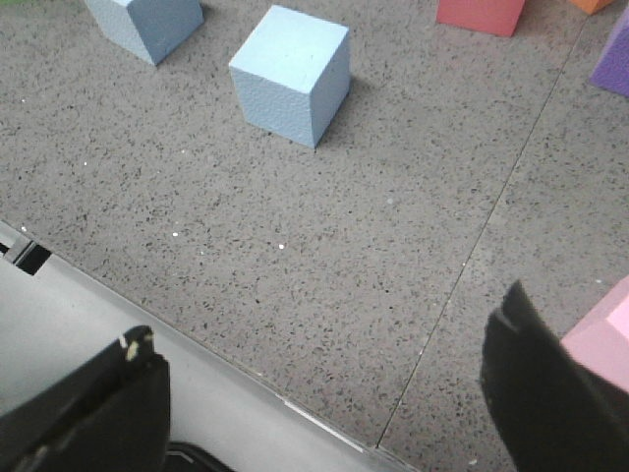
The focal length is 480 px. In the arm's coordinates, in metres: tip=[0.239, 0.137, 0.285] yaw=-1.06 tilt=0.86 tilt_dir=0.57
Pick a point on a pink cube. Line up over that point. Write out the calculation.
Pink cube: pixel (494, 17)
Going straight down, the gripper lands at: (348, 432)
Gap right in the image ~ 0.126 m
Gap up in the image ~ 0.285 m
Image right, in the arm's axes = (cos(yaw), sin(yaw)) = (cos(-1.06), sin(-1.06)) = (0.489, -0.872)
Image up, in the arm's axes = (-sin(yaw), cos(yaw)) = (0.872, 0.489)
Move = gap right * image right + gap up * image up = 0.126 * (0.489, -0.872) + 0.285 * (0.872, 0.489) = (0.310, 0.029) m
Goal = tip + move = (0.239, 0.137) + (0.310, 0.029) = (0.549, 0.166) m
Length of the move = sqrt(0.310**2 + 0.029**2) = 0.311 m
Lined up before the move (within 0.02 m)? 0.311 >= 0.02, so no
